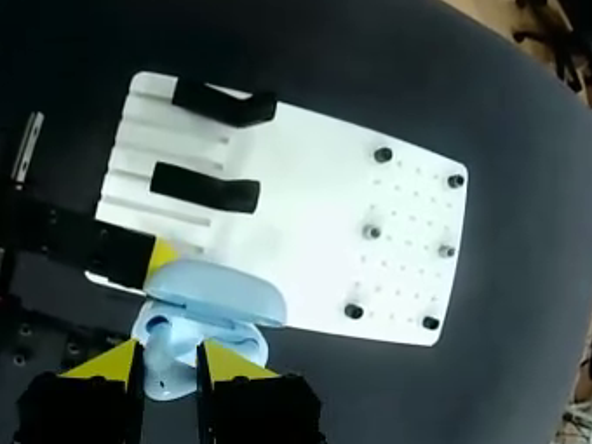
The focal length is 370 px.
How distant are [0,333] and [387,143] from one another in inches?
11.25

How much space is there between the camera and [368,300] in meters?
0.282

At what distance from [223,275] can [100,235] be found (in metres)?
0.048

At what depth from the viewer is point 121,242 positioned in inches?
4.73

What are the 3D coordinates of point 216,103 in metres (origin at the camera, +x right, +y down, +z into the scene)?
(-0.050, -0.079, 0.234)

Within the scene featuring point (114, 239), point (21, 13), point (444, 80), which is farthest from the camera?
point (444, 80)

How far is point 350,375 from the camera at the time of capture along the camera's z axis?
28.3cm

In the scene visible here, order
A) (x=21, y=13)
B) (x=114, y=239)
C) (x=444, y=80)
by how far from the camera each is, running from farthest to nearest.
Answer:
1. (x=444, y=80)
2. (x=21, y=13)
3. (x=114, y=239)

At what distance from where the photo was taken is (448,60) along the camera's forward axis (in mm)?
325

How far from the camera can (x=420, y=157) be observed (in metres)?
0.301

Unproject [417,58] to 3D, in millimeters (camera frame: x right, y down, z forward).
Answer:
(124, -148, 313)

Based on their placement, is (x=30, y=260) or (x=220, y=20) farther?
(x=220, y=20)

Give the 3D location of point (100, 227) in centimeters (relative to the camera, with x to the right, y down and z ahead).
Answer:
(-6.9, 0.2, 11.8)

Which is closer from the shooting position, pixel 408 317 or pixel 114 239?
pixel 114 239

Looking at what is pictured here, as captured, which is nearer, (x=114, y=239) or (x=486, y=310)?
(x=114, y=239)

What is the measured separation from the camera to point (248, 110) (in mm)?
235

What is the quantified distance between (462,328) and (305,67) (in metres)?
0.270

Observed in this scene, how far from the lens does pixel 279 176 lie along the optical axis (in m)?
0.264

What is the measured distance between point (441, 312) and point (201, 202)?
0.740ft

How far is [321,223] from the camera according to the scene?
0.892 ft

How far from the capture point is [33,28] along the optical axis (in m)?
0.216

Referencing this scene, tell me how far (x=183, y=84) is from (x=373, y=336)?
0.235 m

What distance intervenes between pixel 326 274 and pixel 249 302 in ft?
0.524
